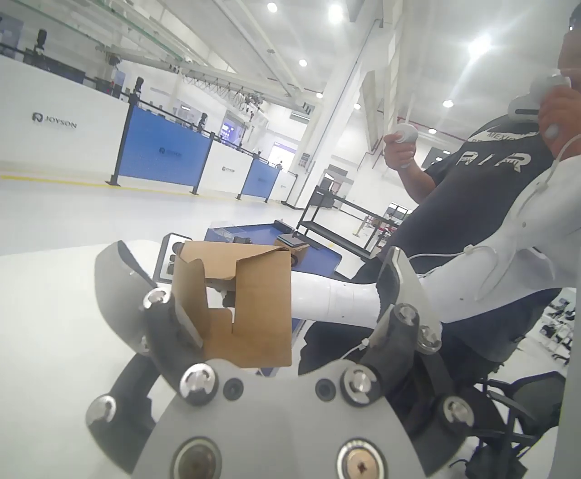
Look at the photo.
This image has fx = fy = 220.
Q: Would you say the surface at (125, 384) sits under 0.5 feet away from the camera?
A: yes
Q: Give me the range from the camera to the surface at (267, 129). Use feet. No need to be exact. Spell it out.
A: twenty-two feet
Q: So is the surface at (400, 74) further from the camera than 40 feet, would you say?
A: no
Q: Please report the distance between the lens and the surface at (361, 45). Use feet. No need to be exact. Spell it out.
A: sixteen feet
Q: In terms of depth, which comes first from the camera: the surface at (230, 143) or the surface at (268, 150)?
A: the surface at (230, 143)
Q: Using depth, how far is the surface at (361, 45) from the surface at (230, 143) (feet)? No need to be exact. Spell it out.
A: thirteen feet
